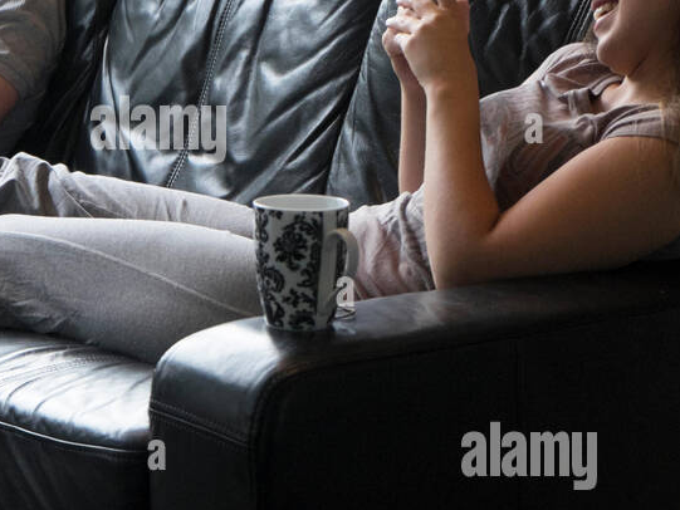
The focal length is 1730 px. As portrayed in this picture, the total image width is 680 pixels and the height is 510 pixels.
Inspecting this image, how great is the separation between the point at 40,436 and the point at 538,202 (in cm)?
52

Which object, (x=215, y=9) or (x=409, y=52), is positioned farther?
(x=215, y=9)

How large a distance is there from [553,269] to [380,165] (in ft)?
1.73

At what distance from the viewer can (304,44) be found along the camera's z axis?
7.59ft

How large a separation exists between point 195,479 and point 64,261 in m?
0.55

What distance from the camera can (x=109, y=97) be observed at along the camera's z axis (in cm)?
256

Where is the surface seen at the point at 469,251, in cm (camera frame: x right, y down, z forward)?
(12, 0, 164)

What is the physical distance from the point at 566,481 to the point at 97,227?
0.65 meters

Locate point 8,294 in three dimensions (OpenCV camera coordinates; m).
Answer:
(-0.38, 0.05, 1.98)

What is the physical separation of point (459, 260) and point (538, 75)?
328 mm

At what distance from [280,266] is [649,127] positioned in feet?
1.30

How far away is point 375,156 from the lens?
2.16m

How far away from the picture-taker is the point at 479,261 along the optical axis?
1.64 meters

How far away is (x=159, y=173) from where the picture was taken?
8.00 ft

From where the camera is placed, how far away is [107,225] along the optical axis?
1.96 metres

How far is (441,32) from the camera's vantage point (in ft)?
5.59

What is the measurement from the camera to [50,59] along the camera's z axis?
102 inches

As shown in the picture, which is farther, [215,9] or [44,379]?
[215,9]

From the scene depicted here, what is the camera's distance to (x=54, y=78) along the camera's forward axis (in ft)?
8.72

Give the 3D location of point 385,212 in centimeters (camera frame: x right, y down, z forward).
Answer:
(5, -5, 187)
